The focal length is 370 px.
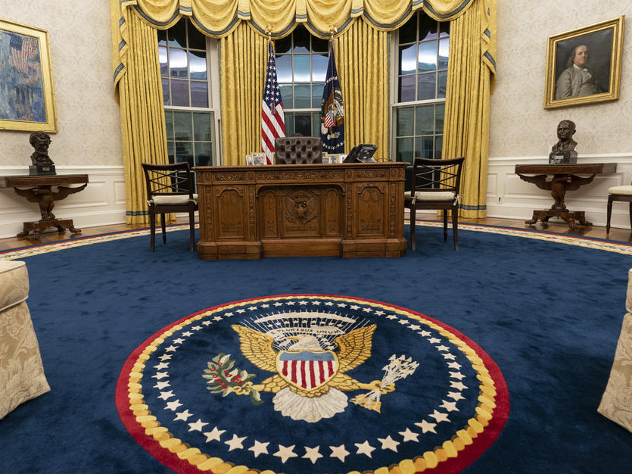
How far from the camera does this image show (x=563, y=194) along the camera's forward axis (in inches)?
178

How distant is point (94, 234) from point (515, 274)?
15.1ft

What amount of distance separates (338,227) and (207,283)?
1.30 metres

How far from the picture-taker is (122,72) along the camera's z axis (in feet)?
16.4

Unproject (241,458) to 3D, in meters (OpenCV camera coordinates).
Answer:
(-0.21, 0.62, 1.07)

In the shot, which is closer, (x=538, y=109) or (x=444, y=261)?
(x=444, y=261)

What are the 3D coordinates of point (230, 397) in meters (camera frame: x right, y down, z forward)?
(-0.30, 0.57, 1.34)

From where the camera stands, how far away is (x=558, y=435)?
113cm

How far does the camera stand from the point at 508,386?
137 centimetres

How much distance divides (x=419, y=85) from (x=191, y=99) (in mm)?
3656

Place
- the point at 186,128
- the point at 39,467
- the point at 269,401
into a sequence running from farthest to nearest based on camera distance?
the point at 186,128 → the point at 269,401 → the point at 39,467

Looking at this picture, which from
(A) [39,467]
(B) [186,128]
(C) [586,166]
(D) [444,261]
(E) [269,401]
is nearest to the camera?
(A) [39,467]

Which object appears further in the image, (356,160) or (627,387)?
(356,160)

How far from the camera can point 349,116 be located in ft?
19.1

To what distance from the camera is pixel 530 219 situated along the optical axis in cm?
500

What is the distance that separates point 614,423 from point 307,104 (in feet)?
19.1

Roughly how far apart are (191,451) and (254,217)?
7.84 ft

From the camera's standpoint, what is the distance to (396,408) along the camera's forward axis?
127cm

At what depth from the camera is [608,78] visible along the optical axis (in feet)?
14.0

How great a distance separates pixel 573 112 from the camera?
461cm

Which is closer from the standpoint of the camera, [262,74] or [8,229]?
[8,229]

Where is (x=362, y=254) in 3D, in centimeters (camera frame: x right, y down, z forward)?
(42, 15, 333)

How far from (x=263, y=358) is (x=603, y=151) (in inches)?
193
